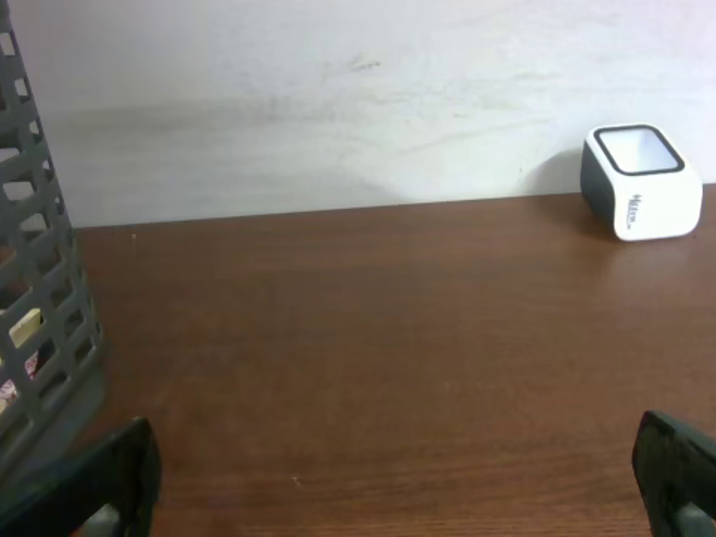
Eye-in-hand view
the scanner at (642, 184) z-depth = 45.7cm
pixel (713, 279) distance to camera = 40.9cm
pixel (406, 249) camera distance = 52.0cm
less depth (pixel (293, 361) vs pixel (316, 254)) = Pixel (293, 361)
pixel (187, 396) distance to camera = 36.4cm
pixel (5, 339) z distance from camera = 23.5cm
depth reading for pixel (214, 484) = 29.5cm
